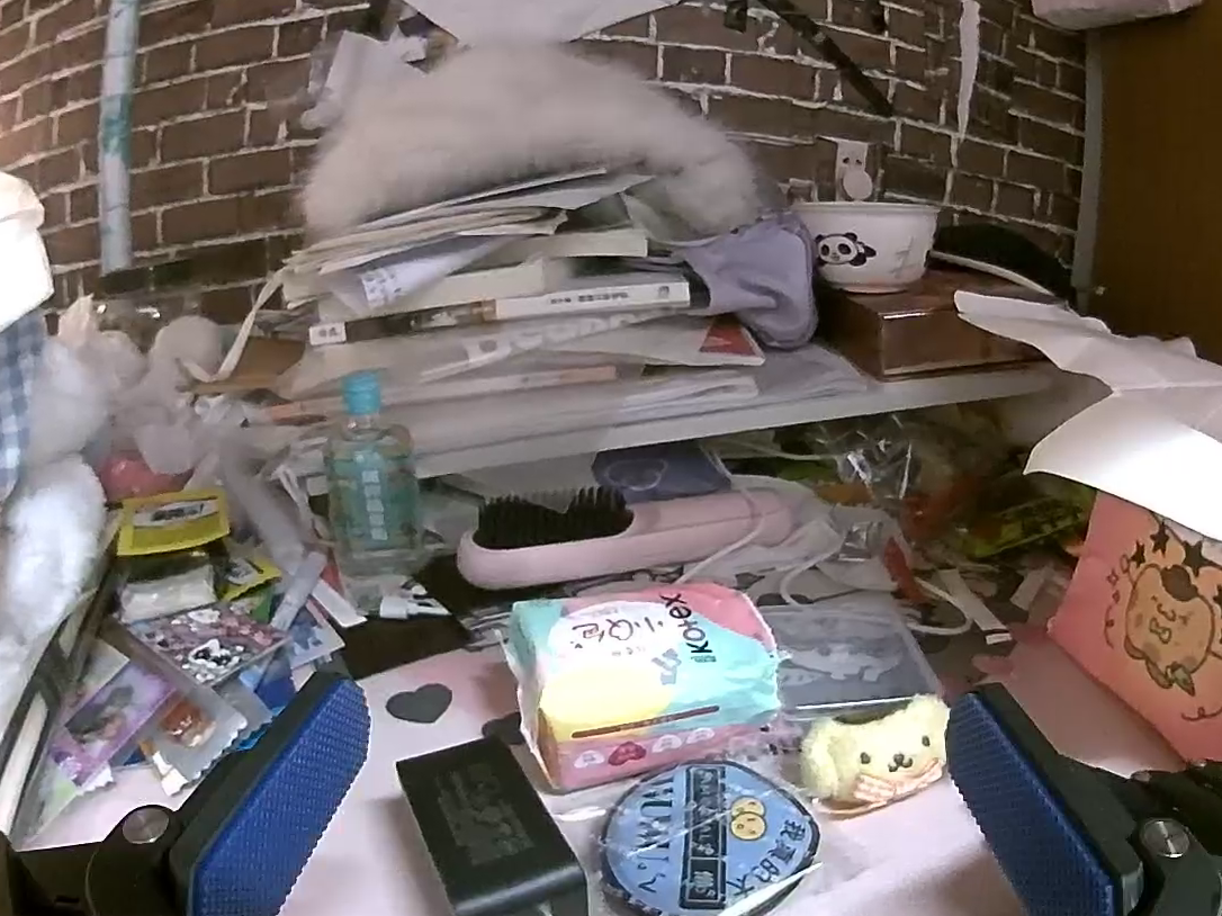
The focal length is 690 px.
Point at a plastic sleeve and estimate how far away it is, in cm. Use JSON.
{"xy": [708, 843], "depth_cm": 20.0}
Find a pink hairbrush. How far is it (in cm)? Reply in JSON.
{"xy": [604, 531], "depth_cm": 36.9}
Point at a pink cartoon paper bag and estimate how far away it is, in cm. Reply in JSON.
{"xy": [1192, 619], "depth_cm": 22.7}
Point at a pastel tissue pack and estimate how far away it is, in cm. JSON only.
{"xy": [646, 673], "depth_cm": 22.9}
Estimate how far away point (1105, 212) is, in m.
0.683
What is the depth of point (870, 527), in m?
0.416
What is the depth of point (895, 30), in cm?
64.3
